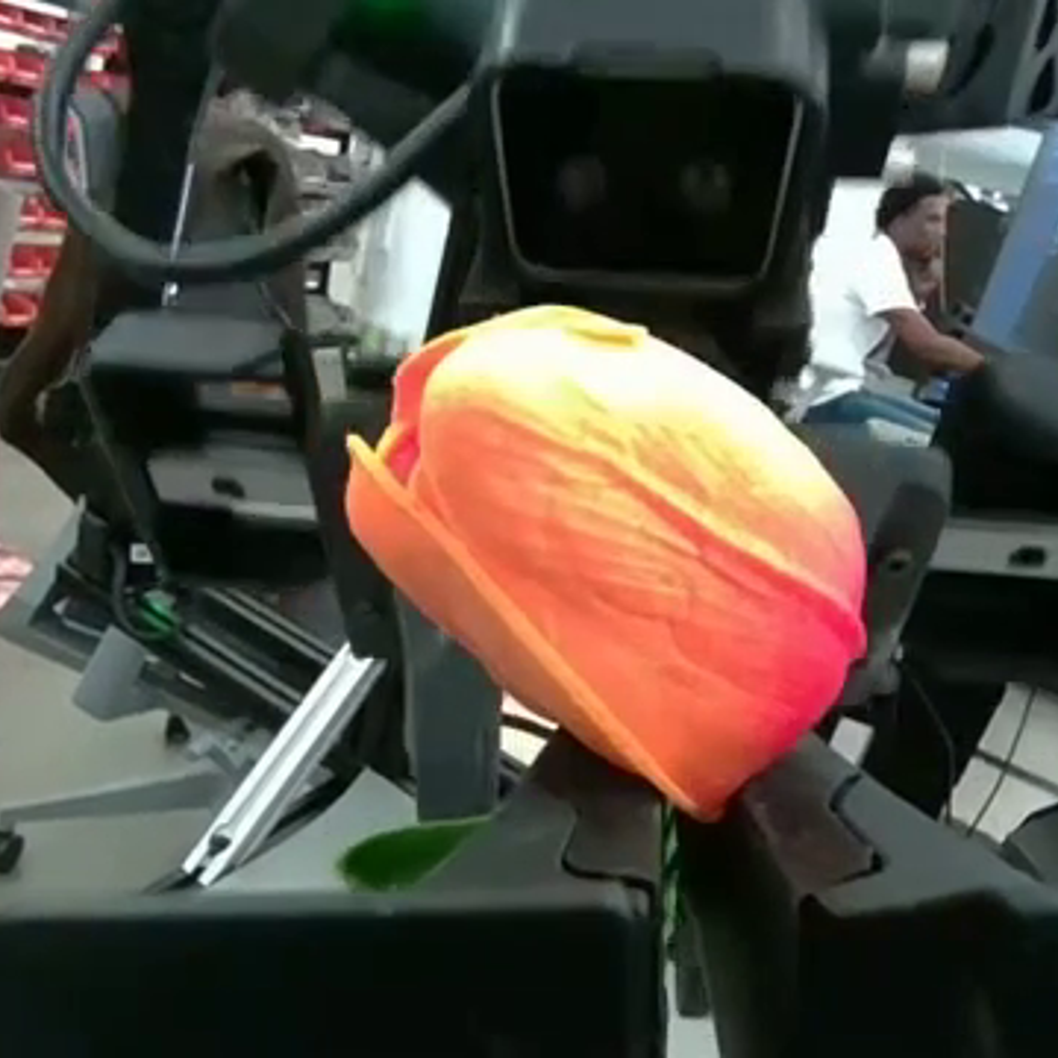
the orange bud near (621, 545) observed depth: 7.8 cm
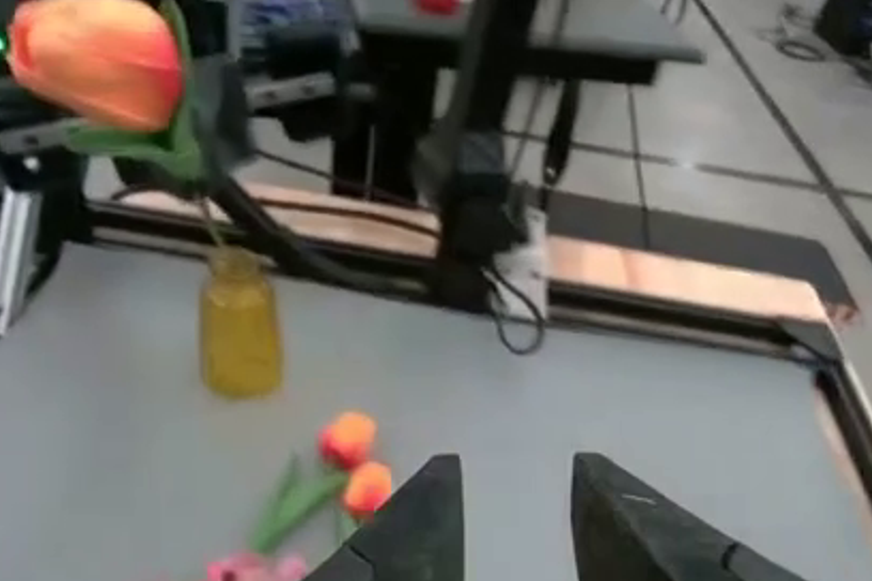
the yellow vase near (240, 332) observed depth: 51.9 cm
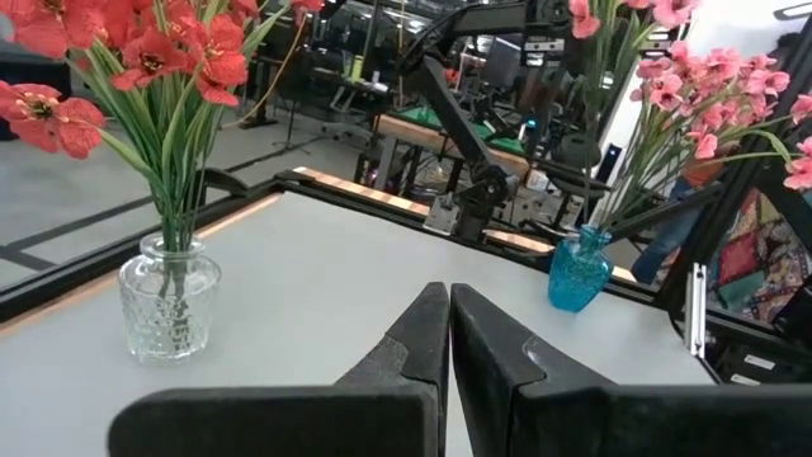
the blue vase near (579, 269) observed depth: 59.5 cm
